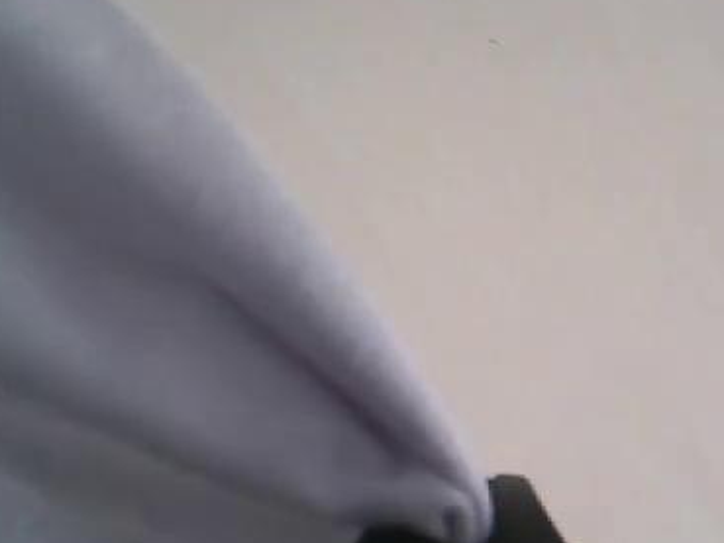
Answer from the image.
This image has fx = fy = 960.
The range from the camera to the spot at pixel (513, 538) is 4 inches.
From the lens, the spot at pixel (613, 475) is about 14 inches away.
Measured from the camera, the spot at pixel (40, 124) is 10 inches away.
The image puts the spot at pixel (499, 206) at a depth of 15 inches.
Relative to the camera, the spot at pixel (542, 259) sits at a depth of 15 inches.
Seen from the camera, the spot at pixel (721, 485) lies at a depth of 16 inches.
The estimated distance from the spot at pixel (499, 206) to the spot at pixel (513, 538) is 11 inches.
